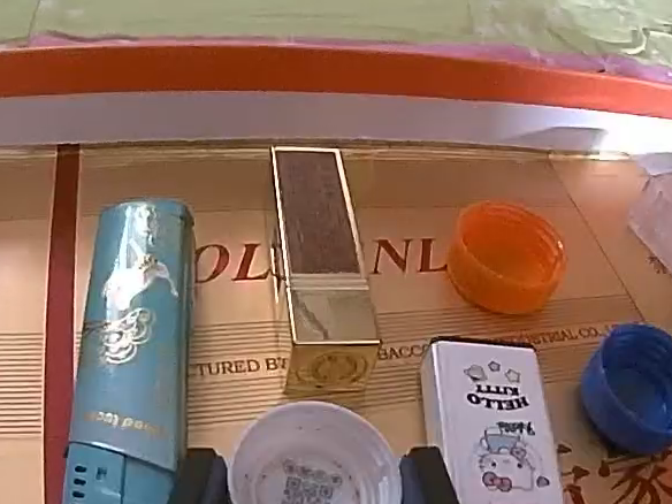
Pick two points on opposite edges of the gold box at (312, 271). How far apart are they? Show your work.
Actual size ≈ 1.7 cm
Endpoints: (281, 273), (364, 268)
Apparent size = √((364 − 281)² + (273 − 268)²) = 83 px
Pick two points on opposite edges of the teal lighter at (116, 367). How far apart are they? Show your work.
Actual size ≈ 2.1 cm
Endpoints: (77, 364), (186, 375)
Apparent size = √((186 − 77)² + (375 − 364)²) = 110 px
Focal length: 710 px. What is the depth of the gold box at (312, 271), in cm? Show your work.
Depth = focal length × actual size / apparent size = 710 × 1.7 / 83 = 14.5 cm
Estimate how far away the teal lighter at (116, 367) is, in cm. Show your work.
Depth = focal length × actual size / apparent size = 710 × 2.1 / 110 = 13.6 cm
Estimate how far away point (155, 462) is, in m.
0.115
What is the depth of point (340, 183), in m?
0.163
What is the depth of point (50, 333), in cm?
14.3
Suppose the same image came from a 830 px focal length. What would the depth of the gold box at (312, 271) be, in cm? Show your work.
Depth = focal length × actual size / apparent size = 830 × 1.7 / 83 = 17.0 cm
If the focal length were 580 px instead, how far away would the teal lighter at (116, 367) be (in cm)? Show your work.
Depth = focal length × actual size / apparent size = 580 × 2.1 / 110 = 11.1 cm
